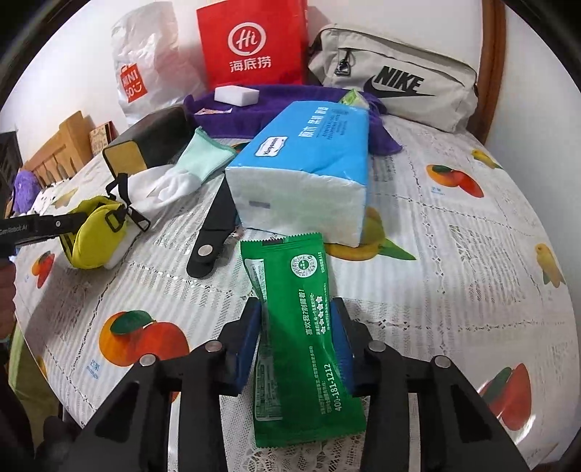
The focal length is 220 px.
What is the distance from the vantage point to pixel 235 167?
0.13 metres

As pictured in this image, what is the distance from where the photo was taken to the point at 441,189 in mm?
198

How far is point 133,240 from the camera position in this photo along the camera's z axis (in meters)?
0.17

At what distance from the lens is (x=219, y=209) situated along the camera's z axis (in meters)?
0.18

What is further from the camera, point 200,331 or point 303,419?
point 200,331

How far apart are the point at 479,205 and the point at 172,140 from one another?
396mm

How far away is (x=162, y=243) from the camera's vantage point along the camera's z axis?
0.16 m

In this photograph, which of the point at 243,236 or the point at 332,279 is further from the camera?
the point at 243,236

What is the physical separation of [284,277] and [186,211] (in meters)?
0.12

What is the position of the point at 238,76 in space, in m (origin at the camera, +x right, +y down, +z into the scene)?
(-0.128, -0.385, 0.386)

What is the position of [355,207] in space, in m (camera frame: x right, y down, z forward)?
(0.035, -0.023, 0.127)

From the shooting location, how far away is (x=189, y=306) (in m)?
0.13

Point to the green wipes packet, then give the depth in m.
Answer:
(305, 334), 0.113 m

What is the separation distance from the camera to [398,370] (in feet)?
0.20

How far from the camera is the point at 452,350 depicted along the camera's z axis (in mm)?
101

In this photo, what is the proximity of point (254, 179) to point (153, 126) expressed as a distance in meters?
0.20

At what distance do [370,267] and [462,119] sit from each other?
0.48 meters

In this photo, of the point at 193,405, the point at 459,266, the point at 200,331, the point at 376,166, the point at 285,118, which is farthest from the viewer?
the point at 376,166
